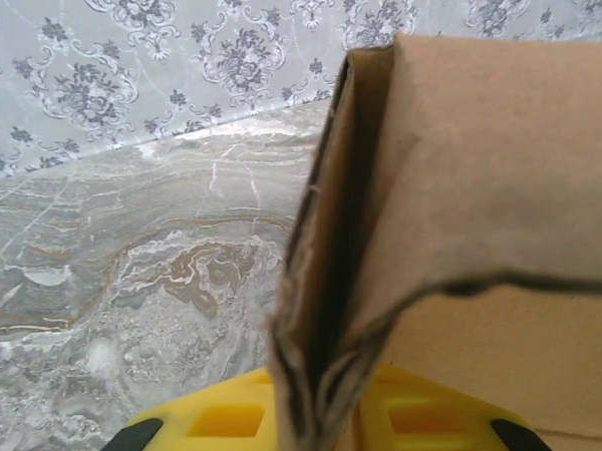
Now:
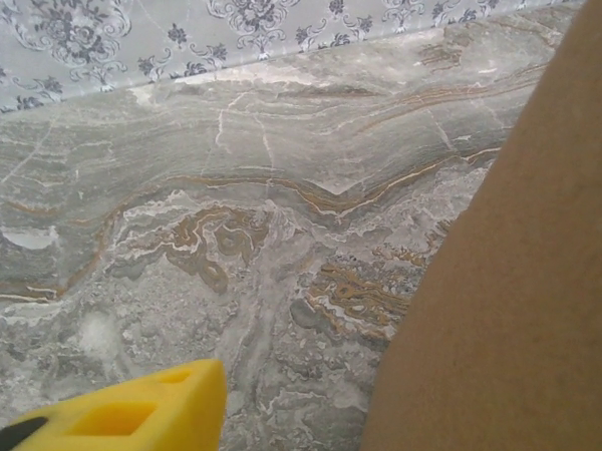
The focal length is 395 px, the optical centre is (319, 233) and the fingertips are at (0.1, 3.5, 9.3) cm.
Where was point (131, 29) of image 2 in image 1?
[139, 96]
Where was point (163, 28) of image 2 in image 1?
[165, 94]
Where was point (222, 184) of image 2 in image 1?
[214, 224]
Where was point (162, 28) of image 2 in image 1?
[164, 94]
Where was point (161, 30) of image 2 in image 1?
[163, 96]
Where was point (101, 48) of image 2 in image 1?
[113, 113]
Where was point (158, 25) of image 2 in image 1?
[161, 92]
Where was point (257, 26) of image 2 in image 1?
[247, 88]
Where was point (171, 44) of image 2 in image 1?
[172, 107]
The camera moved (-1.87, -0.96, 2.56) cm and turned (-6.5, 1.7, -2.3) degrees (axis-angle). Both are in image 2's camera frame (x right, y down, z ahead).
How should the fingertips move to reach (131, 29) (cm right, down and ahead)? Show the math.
Same point in image 1: (139, 96)
Lens distortion: small, but the point shifts too little to triangulate reliably
Depth ≈ 25.2 cm
Right of the camera ≈ -12.2 cm
Down from the camera ≈ -13.2 cm
From the fingertips = (right, down, depth) - fingertips = (-12.2, -13.2, 25.2) - (0.1, 3.5, 9.3) = (-12.3, -16.7, 15.9) cm
Would closing now pinch that exact spot? no
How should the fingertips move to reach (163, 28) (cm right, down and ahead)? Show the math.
Same point in image 1: (165, 94)
Lens distortion: small, but the point shifts too little to triangulate reliably
Depth ≈ 25.9 cm
Right of the camera ≈ -10.4 cm
Down from the camera ≈ -13.6 cm
From the fingertips = (right, down, depth) - fingertips = (-10.4, -13.6, 25.9) - (0.1, 3.5, 9.3) = (-10.5, -17.1, 16.6) cm
Would closing now pinch that exact spot? no
